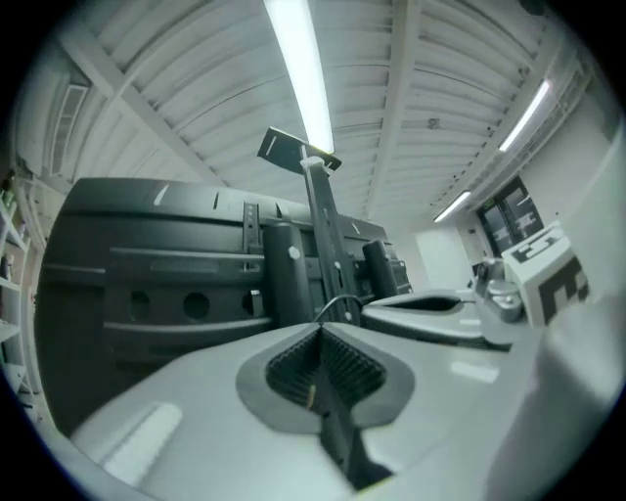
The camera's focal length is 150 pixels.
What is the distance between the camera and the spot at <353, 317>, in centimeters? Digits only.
24.0
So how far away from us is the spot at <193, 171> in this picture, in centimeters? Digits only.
109.0
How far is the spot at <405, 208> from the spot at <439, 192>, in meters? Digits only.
0.811
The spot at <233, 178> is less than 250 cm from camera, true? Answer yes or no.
yes
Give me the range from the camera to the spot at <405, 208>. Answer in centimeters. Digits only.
285.0
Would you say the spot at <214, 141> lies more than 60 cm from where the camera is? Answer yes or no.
yes
